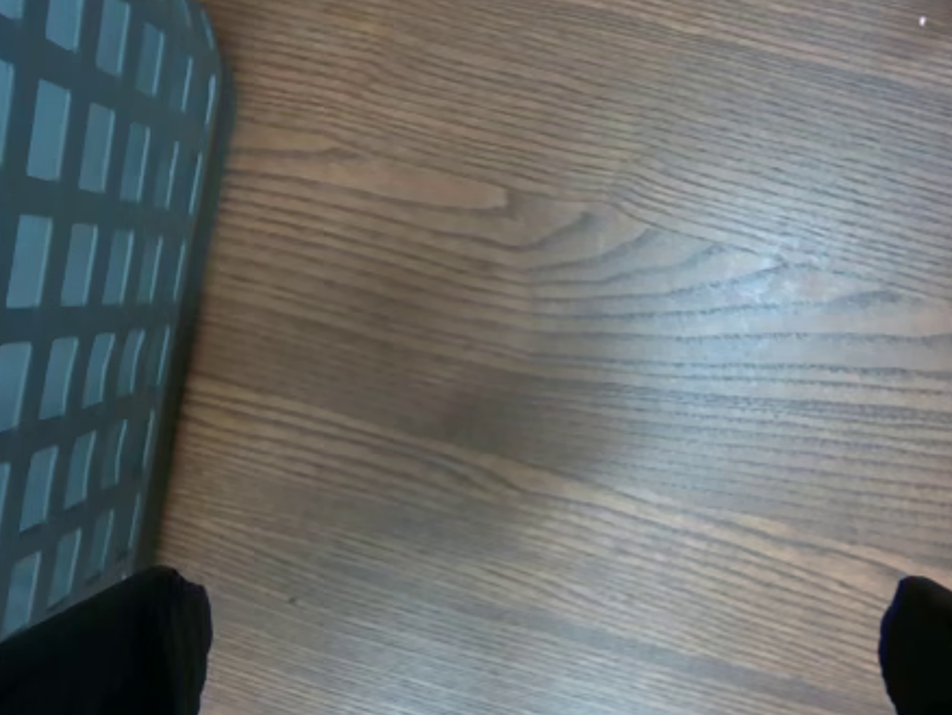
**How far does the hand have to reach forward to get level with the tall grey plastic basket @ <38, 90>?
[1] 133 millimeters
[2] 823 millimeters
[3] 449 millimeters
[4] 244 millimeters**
[1] 133 millimeters

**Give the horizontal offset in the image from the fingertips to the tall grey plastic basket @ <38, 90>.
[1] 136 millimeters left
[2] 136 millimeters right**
[1] 136 millimeters left

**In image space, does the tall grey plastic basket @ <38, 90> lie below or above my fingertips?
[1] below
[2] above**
[2] above

